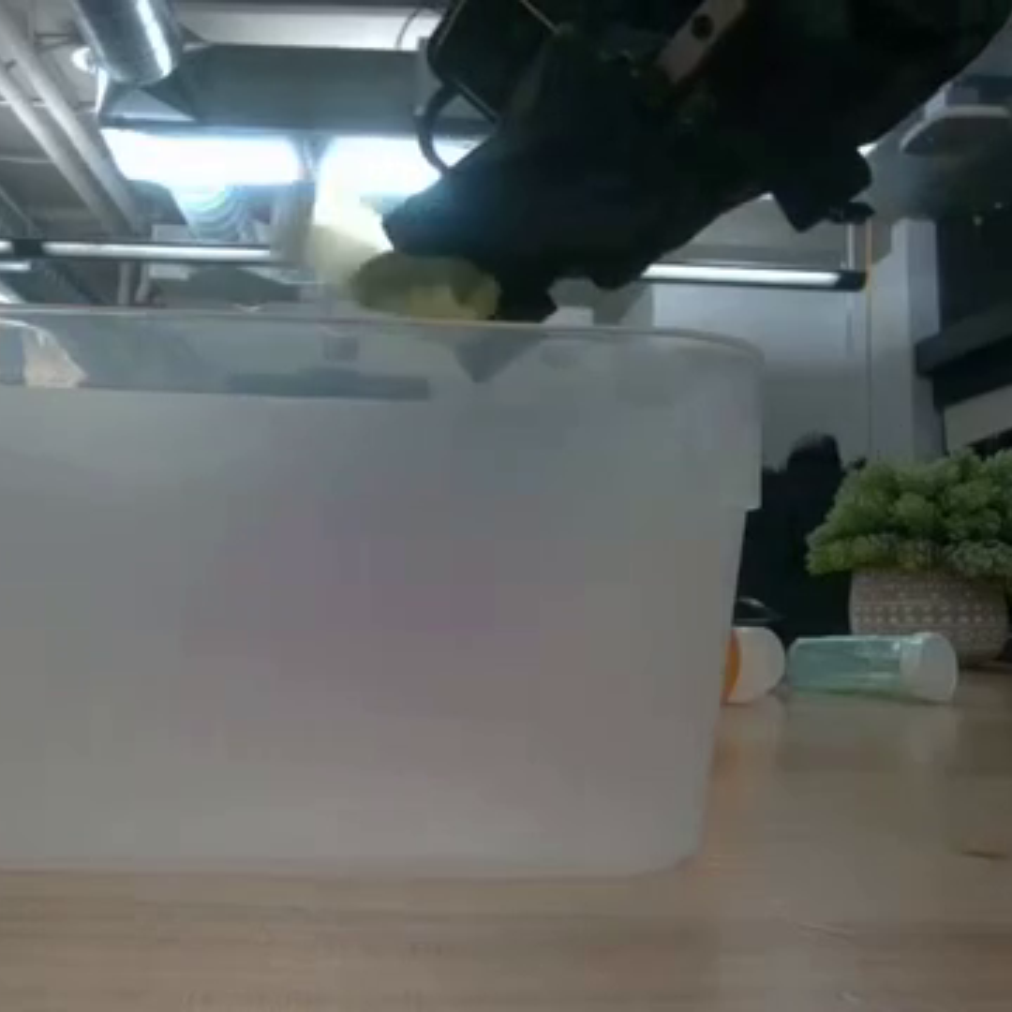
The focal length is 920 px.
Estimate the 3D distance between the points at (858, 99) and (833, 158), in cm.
2.8
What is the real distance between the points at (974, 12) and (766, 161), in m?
0.098
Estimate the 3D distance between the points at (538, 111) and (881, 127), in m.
0.197
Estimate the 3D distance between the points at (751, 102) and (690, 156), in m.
0.033
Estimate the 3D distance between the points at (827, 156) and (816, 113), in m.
0.023
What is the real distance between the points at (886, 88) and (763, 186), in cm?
6.4
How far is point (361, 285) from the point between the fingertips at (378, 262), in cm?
1.3
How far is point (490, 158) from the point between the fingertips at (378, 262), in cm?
4.3
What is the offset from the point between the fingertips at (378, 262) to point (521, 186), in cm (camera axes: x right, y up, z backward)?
4.1, 2.0, 0.6
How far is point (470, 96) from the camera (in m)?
0.333
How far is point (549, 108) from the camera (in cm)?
26.4
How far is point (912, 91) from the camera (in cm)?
34.7
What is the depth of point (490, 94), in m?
0.328
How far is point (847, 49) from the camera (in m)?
0.344
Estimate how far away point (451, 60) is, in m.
0.327
